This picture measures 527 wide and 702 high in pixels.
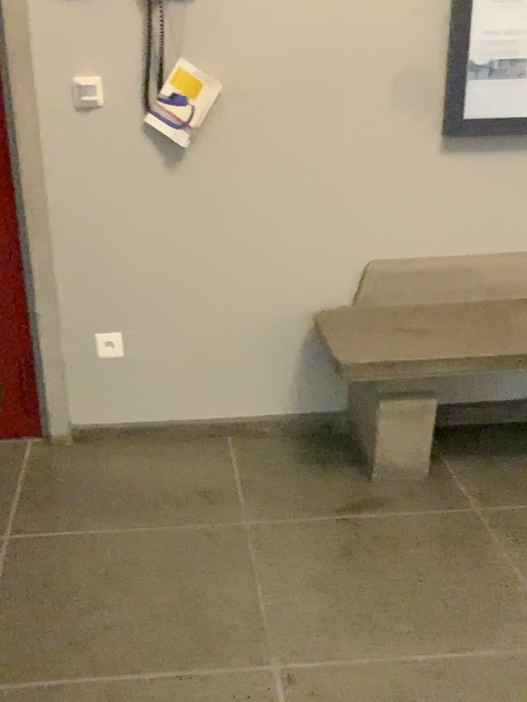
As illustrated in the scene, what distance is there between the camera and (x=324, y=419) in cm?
351

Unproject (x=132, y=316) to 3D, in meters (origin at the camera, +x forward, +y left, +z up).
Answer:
(3.32, 0.44, 0.11)

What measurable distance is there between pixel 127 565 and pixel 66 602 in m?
0.23

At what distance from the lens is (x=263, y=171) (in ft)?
10.5

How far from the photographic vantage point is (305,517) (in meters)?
2.92

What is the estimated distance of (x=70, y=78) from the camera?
3.04 m

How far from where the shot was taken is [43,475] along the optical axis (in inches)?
125

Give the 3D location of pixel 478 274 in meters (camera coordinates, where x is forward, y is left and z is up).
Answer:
(3.34, -0.71, 0.25)

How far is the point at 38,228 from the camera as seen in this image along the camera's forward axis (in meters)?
3.17

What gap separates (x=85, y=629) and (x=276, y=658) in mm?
480

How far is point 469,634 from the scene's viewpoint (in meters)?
2.36

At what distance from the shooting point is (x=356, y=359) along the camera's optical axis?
2.95m

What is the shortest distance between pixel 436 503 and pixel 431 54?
1366 mm

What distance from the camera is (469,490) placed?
308 centimetres

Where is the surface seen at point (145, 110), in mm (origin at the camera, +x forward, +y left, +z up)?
(3085, 356, 724)

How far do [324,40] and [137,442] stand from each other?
1.42 m

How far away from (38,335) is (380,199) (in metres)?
1.20
